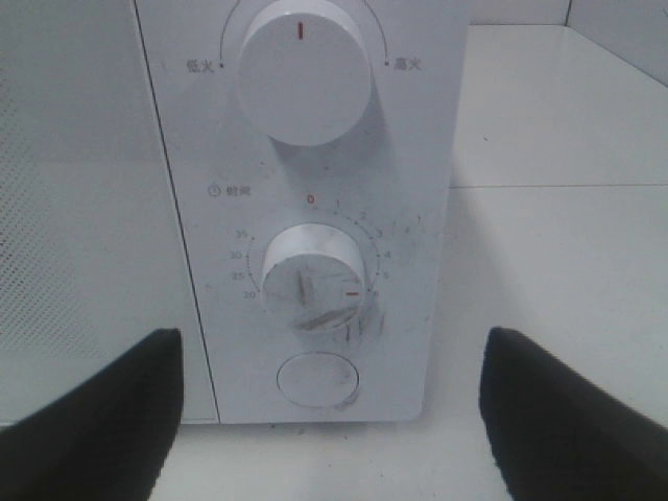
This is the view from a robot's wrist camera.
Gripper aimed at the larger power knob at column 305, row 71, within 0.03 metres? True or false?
False
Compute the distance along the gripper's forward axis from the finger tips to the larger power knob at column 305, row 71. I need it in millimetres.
I'd say 43 millimetres.
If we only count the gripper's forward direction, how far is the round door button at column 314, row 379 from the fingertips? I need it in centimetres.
Around 8.8 centimetres forward.
